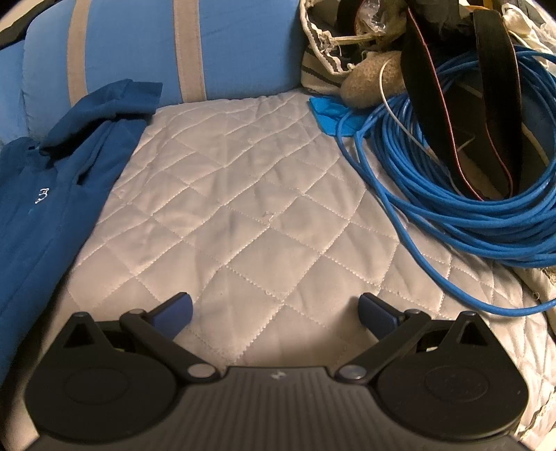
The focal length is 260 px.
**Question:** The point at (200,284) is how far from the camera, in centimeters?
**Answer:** roughly 15.5 centimeters

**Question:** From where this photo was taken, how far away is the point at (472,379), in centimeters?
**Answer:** roughly 4.3 centimeters

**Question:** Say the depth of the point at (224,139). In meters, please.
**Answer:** roughly 0.280 meters

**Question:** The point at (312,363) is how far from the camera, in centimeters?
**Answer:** roughly 12.2 centimeters

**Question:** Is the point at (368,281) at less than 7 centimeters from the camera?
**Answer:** no

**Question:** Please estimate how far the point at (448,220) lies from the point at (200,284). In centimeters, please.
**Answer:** roughly 18.7 centimeters

